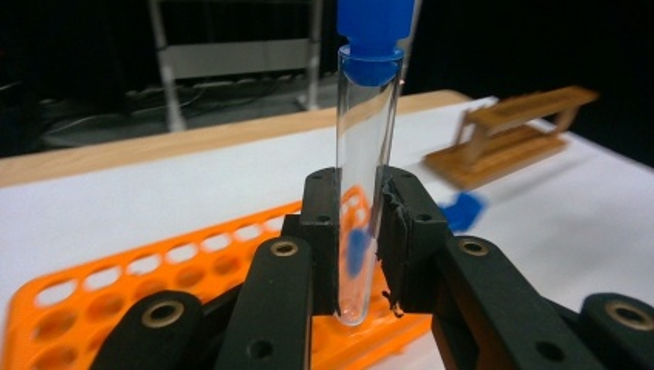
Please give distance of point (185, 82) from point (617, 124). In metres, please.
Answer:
My estimate is 2.055 m.
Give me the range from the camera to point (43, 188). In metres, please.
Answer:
I'd say 0.325 m.
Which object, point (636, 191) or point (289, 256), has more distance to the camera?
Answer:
Point (636, 191) sits farther back.
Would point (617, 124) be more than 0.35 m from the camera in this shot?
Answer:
Yes.
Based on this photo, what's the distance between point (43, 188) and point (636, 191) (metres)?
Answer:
My estimate is 0.673 m.
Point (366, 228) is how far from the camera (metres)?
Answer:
I'd say 0.085 m.
